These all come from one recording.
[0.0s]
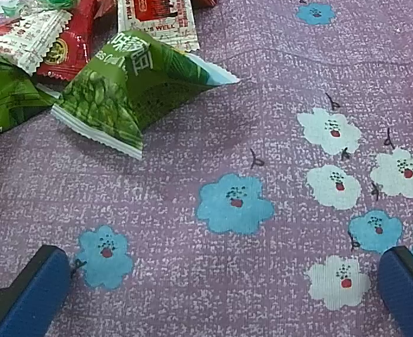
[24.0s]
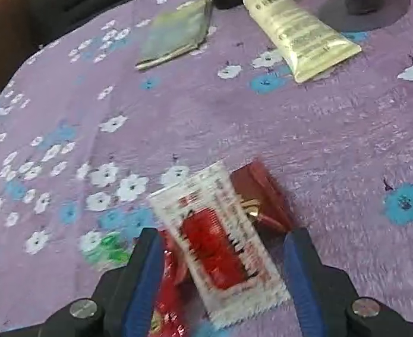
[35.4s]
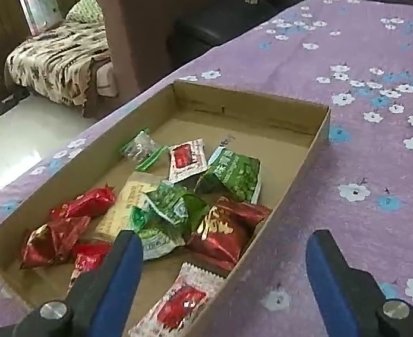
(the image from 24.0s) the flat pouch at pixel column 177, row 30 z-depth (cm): 38.6
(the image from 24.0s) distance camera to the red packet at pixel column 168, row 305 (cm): 17.2
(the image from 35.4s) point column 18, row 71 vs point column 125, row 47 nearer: point column 125, row 47
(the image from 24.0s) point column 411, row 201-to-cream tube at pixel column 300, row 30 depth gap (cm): 10.1
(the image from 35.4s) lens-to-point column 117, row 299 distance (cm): 8.9
